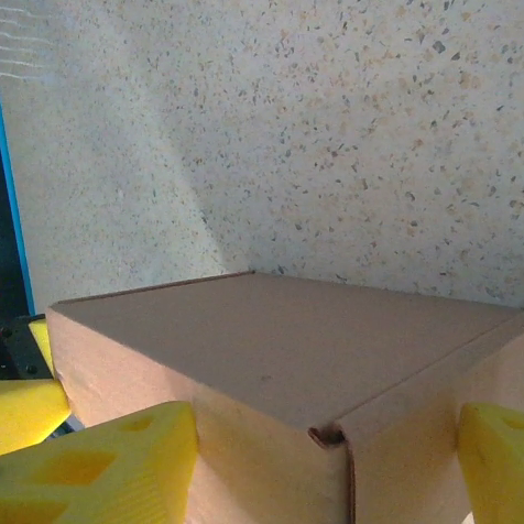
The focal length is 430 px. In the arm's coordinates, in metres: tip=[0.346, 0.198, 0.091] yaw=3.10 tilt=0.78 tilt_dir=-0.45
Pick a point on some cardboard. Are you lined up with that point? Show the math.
Cardboard: at (327, 391)
Spot straight below the gripper: (327, 424)
Offset right in the picture ~ 0.004 m
Offset up in the picture ~ 0.010 m
Picture right, in the arm's axes = (cos(yaw), sin(yaw)) = (cos(3.10), sin(3.10)) = (-0.999, 0.042)
Picture up, in the arm's axes = (-sin(yaw), cos(yaw)) = (-0.042, -0.999)
Move = offset right * picture right + offset up * picture up = 0.004 * (-0.999, 0.042) + 0.010 * (-0.042, -0.999) = (-0.004, -0.010) m
Target = tip + move = (0.346, 0.198) + (-0.004, -0.010) = (0.342, 0.188) m
Distance to move = sqrt((-0.004)**2 + (-0.010)**2) = 0.011 m
Lined up (within 0.02 m)? 0.011 < 0.02, so yes
